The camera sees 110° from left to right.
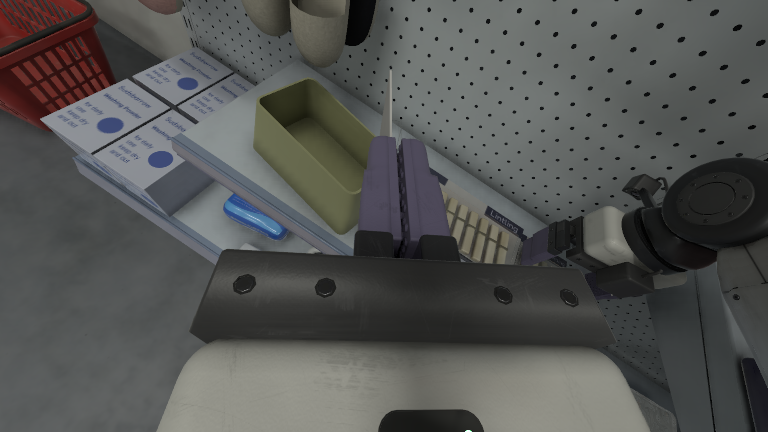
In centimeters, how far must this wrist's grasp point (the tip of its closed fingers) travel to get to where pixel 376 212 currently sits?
4.8

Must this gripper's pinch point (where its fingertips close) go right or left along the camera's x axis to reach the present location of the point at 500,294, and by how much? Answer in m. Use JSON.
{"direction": "right", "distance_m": 0.025}

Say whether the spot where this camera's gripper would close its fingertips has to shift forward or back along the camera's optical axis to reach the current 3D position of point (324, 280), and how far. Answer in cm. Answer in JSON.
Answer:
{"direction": "back", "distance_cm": 6.6}

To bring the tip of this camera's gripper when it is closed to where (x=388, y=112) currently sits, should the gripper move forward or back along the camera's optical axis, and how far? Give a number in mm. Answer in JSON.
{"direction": "forward", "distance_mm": 27}

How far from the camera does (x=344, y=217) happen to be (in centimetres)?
36.4

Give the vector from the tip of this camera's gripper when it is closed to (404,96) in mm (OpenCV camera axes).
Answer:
(32, -189, 350)

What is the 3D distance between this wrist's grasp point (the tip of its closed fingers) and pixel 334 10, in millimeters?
251

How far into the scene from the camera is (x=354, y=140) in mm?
421

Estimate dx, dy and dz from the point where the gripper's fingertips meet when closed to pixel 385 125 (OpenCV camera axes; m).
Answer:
(-0.003, -0.035, 0.040)

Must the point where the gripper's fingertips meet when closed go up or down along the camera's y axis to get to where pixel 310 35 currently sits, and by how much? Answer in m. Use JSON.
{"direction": "up", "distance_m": 0.165}

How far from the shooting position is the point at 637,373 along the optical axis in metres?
0.731

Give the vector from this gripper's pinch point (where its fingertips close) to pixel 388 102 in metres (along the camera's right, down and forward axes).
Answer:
(-0.001, -0.045, 0.031)

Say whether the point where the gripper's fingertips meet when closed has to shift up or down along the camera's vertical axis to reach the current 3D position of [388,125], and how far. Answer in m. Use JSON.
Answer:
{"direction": "up", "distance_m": 0.028}

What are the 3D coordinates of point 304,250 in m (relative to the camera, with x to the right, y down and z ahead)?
(-0.183, 0.079, 0.625)

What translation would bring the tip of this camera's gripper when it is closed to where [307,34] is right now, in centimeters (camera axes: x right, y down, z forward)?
(-8.3, -16.7, 15.2)

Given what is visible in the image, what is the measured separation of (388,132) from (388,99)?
0.028 metres

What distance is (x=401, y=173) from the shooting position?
0.342 ft

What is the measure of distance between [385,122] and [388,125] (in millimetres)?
22

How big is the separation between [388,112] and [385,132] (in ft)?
0.043

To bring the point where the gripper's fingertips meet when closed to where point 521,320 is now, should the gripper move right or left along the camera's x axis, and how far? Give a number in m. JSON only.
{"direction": "right", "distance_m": 0.028}
